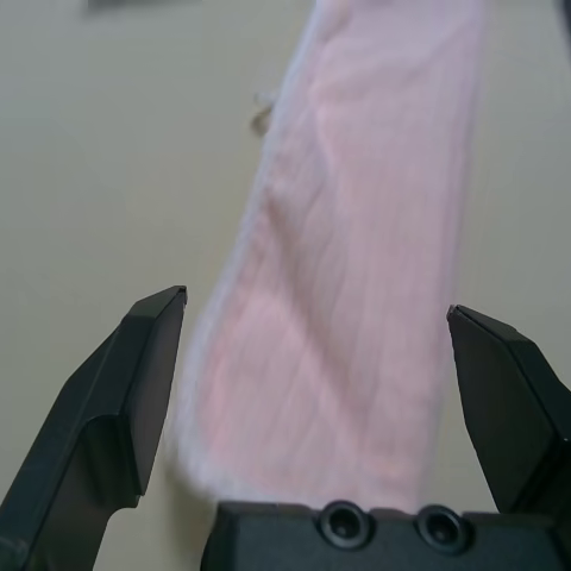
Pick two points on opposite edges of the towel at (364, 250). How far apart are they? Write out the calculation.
True span ≈ 10.6 cm
Edge pixels: (238, 237), (454, 260)
Apparent span = √((454 - 238)² + (260 - 237)²) = 217 px
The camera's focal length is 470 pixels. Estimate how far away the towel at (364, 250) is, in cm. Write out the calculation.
Depth = focal length × true span / apparent span = 470 × 10.6 / 217 = 23.0 cm
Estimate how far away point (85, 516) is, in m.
0.08
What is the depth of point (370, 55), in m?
0.29
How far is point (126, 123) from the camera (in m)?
0.33
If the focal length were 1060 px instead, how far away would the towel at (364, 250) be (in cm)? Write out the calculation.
Depth = focal length × true span / apparent span = 1060 × 10.6 / 217 = 51.8 cm
